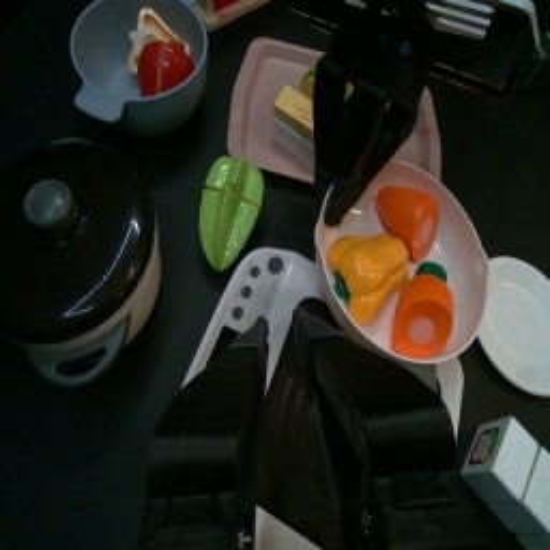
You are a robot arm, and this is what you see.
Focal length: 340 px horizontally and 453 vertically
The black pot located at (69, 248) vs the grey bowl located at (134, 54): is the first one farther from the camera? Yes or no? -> No
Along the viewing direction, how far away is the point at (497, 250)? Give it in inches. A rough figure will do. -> 13in
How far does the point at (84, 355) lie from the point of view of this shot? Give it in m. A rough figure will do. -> 0.20m
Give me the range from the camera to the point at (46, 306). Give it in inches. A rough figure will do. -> 7in
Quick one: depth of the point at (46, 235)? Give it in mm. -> 191mm
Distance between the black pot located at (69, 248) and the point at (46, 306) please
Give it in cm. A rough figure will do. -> 3cm
